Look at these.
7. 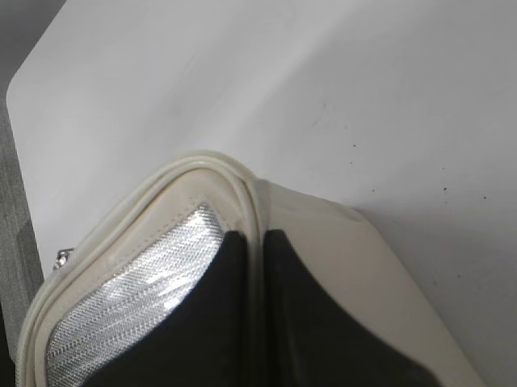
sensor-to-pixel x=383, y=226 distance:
22 cm
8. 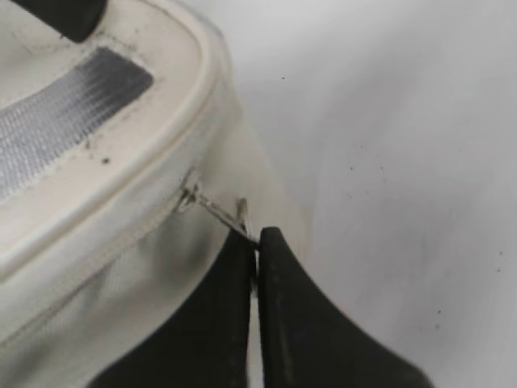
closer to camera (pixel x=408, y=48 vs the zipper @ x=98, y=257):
the zipper @ x=98, y=257
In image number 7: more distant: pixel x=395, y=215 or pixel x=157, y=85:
pixel x=157, y=85
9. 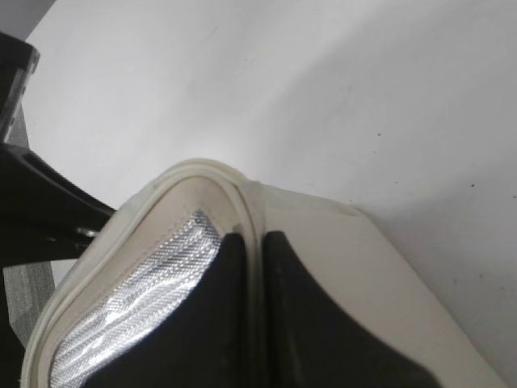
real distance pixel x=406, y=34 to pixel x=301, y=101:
7 cm
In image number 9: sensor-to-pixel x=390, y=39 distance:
24 cm
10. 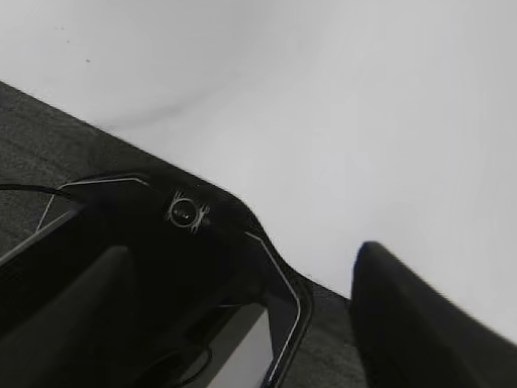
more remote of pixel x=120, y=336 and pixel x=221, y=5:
pixel x=221, y=5
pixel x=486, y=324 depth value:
26 cm
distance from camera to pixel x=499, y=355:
8 cm
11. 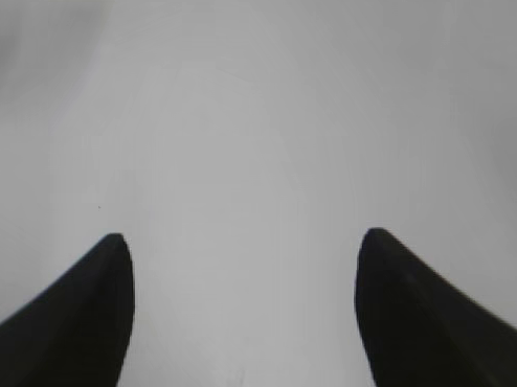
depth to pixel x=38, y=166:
42 cm
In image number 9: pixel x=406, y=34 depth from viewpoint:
23 cm
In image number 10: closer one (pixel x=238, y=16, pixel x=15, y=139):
pixel x=238, y=16
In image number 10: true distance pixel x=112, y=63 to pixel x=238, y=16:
8 cm
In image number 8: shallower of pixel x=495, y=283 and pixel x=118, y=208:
pixel x=118, y=208
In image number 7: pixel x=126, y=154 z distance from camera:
38 cm
